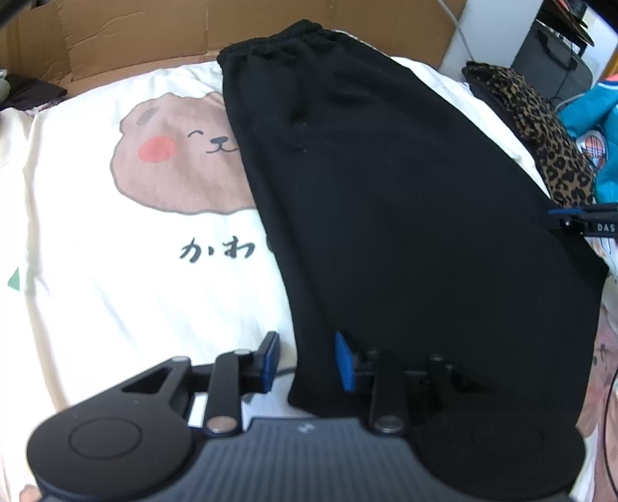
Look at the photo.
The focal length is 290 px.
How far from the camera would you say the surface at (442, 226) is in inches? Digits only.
8.3
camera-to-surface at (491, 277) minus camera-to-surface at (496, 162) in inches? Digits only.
-2.7
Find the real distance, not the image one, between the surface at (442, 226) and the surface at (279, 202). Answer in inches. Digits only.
5.1
